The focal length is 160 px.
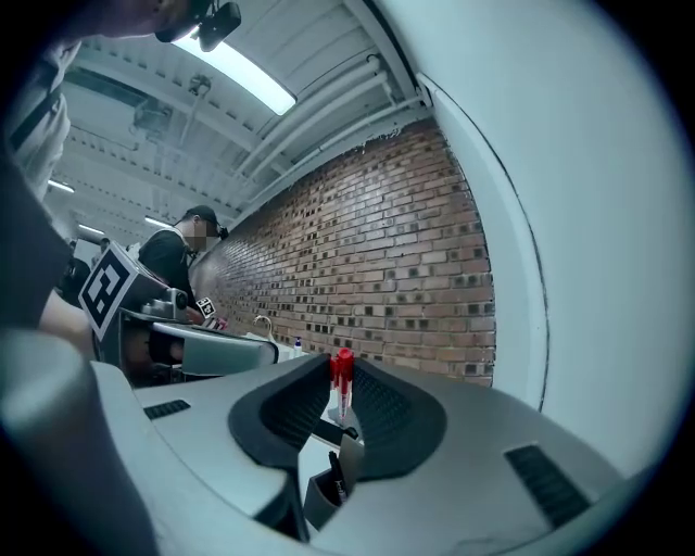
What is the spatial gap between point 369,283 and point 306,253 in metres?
0.59

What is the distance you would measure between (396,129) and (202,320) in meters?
1.79

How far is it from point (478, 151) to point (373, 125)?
1.29 m

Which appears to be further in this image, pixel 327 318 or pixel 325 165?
pixel 325 165

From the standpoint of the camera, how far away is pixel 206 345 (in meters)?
0.09

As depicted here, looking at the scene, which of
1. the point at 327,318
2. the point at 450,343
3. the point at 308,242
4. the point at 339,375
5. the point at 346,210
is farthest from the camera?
the point at 308,242

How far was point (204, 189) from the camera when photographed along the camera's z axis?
7.080 ft

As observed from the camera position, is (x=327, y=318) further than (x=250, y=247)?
No

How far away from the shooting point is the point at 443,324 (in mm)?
620

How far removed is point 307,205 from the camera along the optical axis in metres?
1.38

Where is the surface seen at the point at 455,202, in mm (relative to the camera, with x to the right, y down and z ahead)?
(538, -366, 695)

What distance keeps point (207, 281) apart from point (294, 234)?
3298 mm

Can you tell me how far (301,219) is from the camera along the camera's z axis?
137.5 centimetres

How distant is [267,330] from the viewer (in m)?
1.29

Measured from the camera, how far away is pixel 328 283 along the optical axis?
3.355ft

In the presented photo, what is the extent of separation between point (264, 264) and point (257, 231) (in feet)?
2.03

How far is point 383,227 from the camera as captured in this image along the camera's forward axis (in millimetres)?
893

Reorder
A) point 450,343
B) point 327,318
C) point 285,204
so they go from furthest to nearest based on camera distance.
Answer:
point 285,204
point 327,318
point 450,343

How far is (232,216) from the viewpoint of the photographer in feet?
9.26

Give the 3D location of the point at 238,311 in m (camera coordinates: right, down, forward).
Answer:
(-1.295, 0.420, 1.720)

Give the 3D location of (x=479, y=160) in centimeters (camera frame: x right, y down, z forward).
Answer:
(45.9, -40.3, 40.9)

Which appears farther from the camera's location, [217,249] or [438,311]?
[217,249]

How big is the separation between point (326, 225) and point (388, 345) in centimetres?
89.6
